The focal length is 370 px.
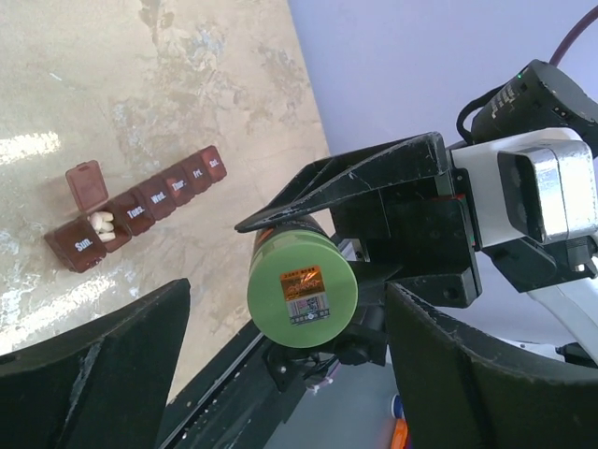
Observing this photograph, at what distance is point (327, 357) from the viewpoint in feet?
1.856

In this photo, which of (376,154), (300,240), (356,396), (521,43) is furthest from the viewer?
(356,396)

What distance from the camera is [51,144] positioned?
30.2 centimetres

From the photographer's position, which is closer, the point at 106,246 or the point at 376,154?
the point at 376,154

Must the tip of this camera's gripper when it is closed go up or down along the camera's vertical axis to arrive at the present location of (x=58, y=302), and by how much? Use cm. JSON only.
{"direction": "down", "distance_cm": 3.8}

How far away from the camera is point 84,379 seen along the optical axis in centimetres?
7.4

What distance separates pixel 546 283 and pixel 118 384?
1.027ft

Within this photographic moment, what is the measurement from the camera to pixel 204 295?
42.3cm

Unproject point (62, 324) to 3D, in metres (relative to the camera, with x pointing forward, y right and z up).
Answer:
(0.299, -0.201, -0.080)

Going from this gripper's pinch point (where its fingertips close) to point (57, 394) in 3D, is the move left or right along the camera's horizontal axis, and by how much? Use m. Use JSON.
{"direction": "left", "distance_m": 0.037}

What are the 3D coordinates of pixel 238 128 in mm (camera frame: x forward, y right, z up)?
(488, -89, 132)

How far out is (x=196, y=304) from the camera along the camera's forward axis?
413 millimetres

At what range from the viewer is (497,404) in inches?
2.41

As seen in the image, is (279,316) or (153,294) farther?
(279,316)

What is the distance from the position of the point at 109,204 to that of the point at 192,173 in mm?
95

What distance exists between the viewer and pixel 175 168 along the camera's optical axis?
1.232 feet

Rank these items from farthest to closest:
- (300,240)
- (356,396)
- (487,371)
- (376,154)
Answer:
1. (356,396)
2. (376,154)
3. (300,240)
4. (487,371)

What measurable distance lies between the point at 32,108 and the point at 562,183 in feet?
1.201

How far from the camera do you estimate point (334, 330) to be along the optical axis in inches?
6.53

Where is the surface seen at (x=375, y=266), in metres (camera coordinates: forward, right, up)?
(0.240, 0.046, -0.025)

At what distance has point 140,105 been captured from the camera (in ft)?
1.218

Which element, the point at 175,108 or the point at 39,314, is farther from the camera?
the point at 175,108

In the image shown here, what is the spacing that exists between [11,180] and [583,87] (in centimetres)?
68.1

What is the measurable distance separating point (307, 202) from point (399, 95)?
0.502 meters

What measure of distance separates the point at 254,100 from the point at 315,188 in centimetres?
33.8

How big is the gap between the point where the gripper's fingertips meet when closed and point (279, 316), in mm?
21

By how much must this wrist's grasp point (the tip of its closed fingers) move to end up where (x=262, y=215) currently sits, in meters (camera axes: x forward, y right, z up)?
(0.067, -0.017, 0.031)
